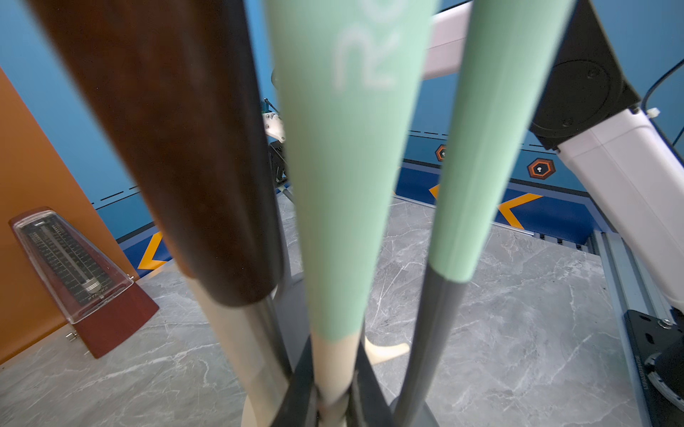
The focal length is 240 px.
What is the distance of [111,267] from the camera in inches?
14.13

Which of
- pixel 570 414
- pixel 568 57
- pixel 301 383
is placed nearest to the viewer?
pixel 301 383

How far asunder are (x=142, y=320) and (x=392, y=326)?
15.87 inches

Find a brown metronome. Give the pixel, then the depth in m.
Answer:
(74, 269), 0.323 m

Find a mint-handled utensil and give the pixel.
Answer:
[347,148]

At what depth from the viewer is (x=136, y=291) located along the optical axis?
38.2cm

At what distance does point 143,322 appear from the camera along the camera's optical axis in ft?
1.283

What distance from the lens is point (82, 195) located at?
0.400 meters

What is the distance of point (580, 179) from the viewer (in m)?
0.234

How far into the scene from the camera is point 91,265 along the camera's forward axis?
0.338 metres

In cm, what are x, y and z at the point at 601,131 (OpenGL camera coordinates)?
(23.2, 6.4, -20.7)

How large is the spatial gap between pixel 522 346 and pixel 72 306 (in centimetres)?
61.8

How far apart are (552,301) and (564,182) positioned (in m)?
0.263

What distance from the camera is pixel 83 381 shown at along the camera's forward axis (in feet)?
1.072

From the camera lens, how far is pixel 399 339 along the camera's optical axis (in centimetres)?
34.6

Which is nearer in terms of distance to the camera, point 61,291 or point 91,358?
point 61,291

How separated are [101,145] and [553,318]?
0.767 m

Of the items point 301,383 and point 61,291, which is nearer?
point 301,383

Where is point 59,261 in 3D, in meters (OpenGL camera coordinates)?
(-0.360, -0.063, -0.311)
